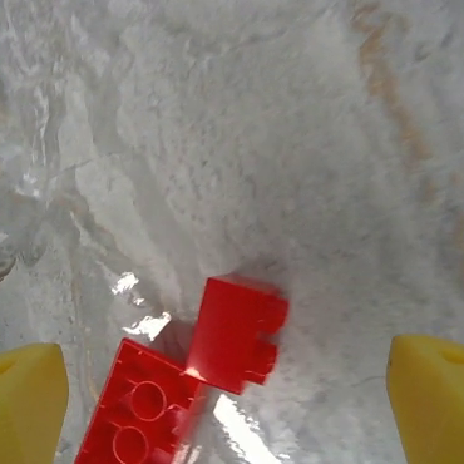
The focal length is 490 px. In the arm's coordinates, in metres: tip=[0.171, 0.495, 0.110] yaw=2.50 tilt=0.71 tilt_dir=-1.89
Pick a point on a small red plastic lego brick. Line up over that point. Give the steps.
Small red plastic lego brick: at (148, 410)
Where the gripper would land: (283, 329)
Gap right in the picture ≈ -0.046 m
Gap up in the picture ≈ -0.026 m
Picture right, in the arm's axes = (cos(yaw), sin(yaw)) = (cos(2.50), sin(2.50)) = (-0.801, 0.598)
Picture up, in the arm's axes = (-sin(yaw), cos(yaw)) = (-0.598, -0.801)
Move = gap right × picture right + gap up × picture up = -0.046 × (-0.801, 0.598) + (-0.026) × (-0.598, -0.801) = (0.052, -0.007) m
New position = tip + move = (0.171, 0.495) + (0.052, -0.007) = (0.223, 0.488) m
Length of the move = √(0.052² + (-0.007)²) = 0.052 m
Lined up already (within 0.02 m)? 0.052 ≥ 0.02, so no
